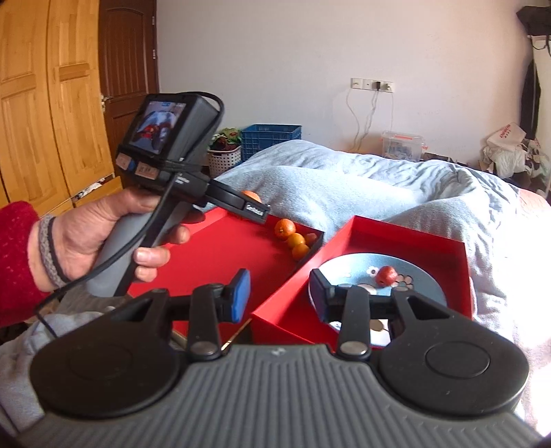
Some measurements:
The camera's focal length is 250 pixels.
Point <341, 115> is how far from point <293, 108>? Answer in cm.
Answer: 41.2 centimeters
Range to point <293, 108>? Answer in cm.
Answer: 207.9 centimeters
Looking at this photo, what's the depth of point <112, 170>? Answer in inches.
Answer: 57.9 inches
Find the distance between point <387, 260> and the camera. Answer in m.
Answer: 0.409 meters
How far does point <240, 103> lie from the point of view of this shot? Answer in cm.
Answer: 219.1 centimeters
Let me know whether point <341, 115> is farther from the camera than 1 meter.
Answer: Yes
